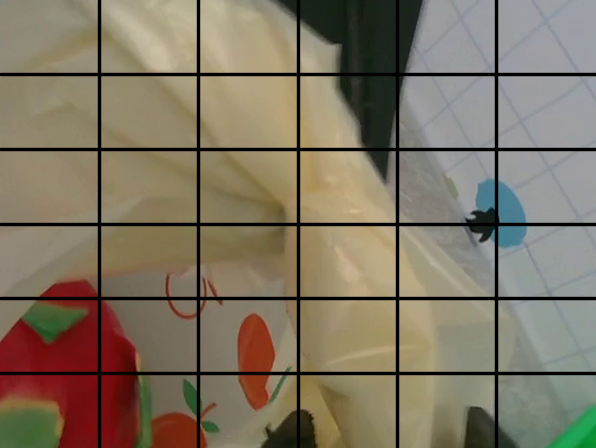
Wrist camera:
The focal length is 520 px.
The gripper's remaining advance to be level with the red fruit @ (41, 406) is 7.9 cm.
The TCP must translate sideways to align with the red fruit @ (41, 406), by 13.2 cm to the left.
